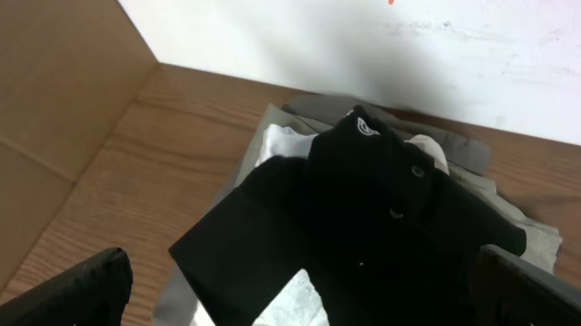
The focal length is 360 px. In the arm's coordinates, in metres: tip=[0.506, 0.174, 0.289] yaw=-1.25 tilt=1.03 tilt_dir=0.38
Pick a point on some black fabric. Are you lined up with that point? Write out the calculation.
Black fabric: at (355, 214)
Going straight down, the gripper lands at: (324, 324)
Offset right in the image ≈ 0.023 m
Offset up in the image ≈ 0.067 m
Image right, in the arm's axes = (cos(yaw), sin(yaw)) = (cos(-1.25), sin(-1.25)) = (0.315, -0.949)
Image up, in the arm's axes = (-sin(yaw), cos(yaw)) = (0.949, 0.315)
Move = offset right * image right + offset up * image up = 0.023 * (0.315, -0.949) + 0.067 * (0.949, 0.315) = (0.071, -0.001) m
New position = tip + move = (0.506, 0.174) + (0.071, -0.001) = (0.577, 0.173) m
Length of the move = sqrt(0.071^2 + (-0.001)^2) = 0.071 m
Lined up (within 0.02 m)? 0.071 >= 0.02, so no
